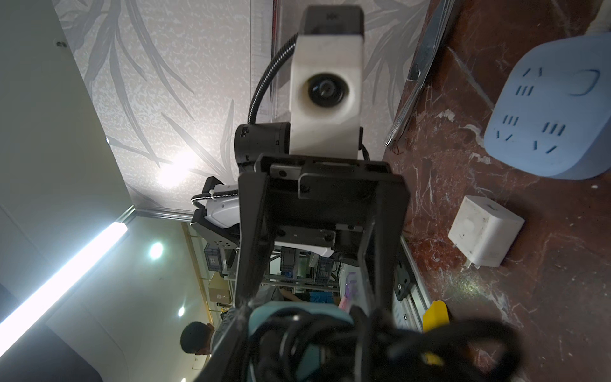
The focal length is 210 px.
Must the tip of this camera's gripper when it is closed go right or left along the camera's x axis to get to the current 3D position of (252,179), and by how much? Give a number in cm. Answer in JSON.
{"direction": "left", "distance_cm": 3.0}

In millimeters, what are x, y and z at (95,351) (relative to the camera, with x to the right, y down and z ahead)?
(-1973, 1446, 2082)

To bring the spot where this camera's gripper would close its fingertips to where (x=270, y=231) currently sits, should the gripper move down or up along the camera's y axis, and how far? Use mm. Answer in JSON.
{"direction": "up", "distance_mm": 23}

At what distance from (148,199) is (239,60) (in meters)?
0.651

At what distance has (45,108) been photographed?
1.501m

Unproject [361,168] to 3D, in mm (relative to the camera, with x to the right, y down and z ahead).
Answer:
(44, -15, 148)

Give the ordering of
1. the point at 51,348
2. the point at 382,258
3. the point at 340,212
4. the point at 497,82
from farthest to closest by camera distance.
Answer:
the point at 51,348 → the point at 497,82 → the point at 340,212 → the point at 382,258

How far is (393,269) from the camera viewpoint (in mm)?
110

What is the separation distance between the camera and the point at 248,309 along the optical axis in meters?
0.088

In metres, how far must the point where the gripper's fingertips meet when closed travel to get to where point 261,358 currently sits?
0.026

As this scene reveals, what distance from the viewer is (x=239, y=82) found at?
635mm

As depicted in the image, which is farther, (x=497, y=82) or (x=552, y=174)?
(x=497, y=82)

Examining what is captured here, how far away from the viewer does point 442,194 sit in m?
0.348

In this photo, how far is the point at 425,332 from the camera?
7.0cm

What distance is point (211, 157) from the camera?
2.527 feet

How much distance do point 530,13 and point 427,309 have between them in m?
0.385

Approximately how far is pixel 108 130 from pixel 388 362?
992 millimetres

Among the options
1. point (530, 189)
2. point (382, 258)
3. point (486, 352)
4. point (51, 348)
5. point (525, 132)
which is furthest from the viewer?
point (51, 348)

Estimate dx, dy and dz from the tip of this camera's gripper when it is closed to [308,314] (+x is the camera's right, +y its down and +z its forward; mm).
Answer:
(3, -8, -14)

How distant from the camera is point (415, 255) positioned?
1.345 ft

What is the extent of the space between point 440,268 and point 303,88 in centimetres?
35.3

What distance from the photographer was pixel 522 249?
0.218 meters

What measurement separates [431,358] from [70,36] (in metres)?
0.975

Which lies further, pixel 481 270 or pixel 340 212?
pixel 481 270

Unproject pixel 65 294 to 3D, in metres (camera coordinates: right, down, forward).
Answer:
(-0.639, 0.262, 0.586)

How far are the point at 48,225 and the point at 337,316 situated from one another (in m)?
2.416
